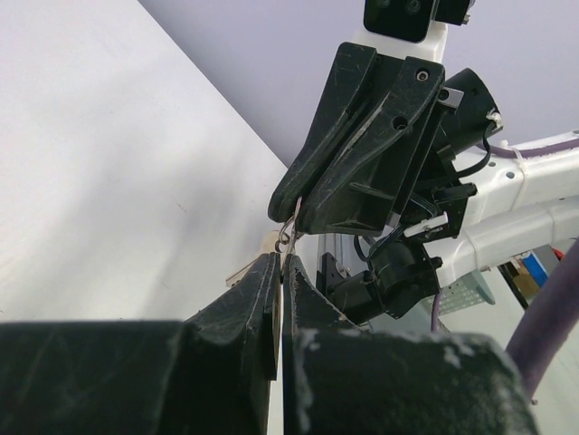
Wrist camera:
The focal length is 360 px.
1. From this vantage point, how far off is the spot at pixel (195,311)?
11.7 inches
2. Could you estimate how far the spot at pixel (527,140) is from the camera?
24.3 inches
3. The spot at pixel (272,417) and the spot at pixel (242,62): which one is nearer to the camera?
the spot at pixel (272,417)
